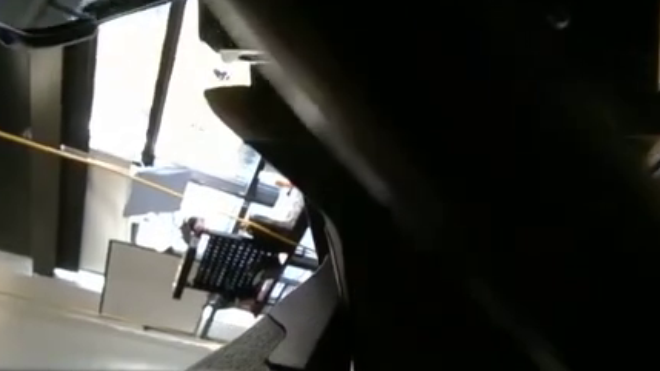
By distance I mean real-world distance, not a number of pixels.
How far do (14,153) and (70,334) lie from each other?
1.54m

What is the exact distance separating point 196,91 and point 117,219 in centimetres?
131.3

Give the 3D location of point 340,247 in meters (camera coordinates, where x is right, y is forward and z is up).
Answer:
(0.002, 0.078, -0.010)

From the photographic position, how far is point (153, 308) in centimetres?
428.1

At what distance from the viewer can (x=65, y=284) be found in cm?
432.1

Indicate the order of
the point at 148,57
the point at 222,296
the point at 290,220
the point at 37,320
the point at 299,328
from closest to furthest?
the point at 299,328
the point at 290,220
the point at 222,296
the point at 148,57
the point at 37,320

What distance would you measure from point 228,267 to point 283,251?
280 millimetres

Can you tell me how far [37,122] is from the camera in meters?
3.48

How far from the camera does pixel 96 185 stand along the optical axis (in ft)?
12.56

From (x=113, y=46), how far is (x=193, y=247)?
171.3 cm

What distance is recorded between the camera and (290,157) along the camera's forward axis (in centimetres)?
7.6

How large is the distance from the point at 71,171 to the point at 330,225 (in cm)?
412.7

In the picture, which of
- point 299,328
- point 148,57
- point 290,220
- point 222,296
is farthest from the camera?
point 148,57

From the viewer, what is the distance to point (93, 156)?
145.23 inches

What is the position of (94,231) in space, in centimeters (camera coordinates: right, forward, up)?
(-184.7, 407.7, -36.5)

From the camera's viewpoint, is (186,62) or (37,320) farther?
(37,320)

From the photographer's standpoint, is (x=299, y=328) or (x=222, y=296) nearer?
(x=299, y=328)

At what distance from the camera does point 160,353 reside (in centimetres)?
441.7

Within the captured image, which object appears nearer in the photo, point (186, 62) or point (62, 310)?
point (186, 62)

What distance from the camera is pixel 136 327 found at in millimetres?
4447

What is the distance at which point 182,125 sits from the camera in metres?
3.54

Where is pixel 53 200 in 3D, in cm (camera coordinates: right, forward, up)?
(-204.9, 386.5, -11.5)

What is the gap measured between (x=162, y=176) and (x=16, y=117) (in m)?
0.99
